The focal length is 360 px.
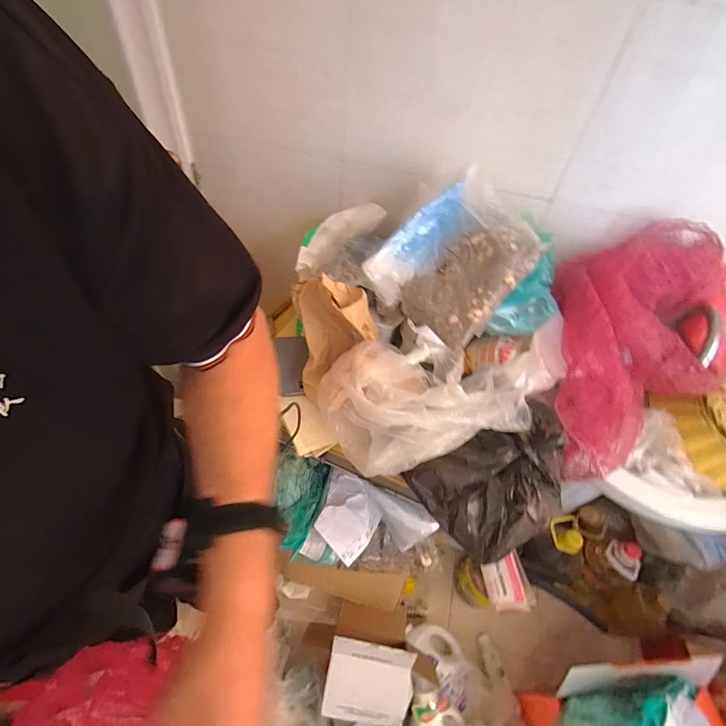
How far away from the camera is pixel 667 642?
112.5 centimetres

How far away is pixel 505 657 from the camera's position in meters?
1.167

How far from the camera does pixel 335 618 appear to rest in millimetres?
1156

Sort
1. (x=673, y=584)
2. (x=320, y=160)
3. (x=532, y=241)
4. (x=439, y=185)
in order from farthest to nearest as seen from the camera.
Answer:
(x=673, y=584) > (x=320, y=160) > (x=439, y=185) > (x=532, y=241)

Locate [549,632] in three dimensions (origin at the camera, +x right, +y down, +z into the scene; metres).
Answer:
(0.614, 0.884, 1.198)

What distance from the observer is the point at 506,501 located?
0.587 metres

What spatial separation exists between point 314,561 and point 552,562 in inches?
31.03

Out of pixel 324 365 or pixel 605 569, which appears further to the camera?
pixel 605 569

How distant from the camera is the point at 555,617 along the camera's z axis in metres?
1.227

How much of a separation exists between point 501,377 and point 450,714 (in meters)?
0.973

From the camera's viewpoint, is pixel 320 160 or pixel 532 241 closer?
pixel 532 241

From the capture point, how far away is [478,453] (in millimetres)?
615

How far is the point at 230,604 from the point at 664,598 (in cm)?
138.9

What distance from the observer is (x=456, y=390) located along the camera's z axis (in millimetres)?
581

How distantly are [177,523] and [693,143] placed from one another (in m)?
0.932

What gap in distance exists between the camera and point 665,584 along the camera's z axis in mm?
1086

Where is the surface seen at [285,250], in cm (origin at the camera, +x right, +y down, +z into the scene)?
(-21.7, -31.4, 102.1)

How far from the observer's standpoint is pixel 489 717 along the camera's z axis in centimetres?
99.7

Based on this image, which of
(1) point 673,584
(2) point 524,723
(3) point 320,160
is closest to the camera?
(3) point 320,160

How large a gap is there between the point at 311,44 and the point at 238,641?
934 millimetres

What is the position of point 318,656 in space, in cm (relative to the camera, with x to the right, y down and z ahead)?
(-12.6, 82.7, 102.8)

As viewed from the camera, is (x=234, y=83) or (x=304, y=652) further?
(x=304, y=652)

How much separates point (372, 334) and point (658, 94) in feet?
2.001
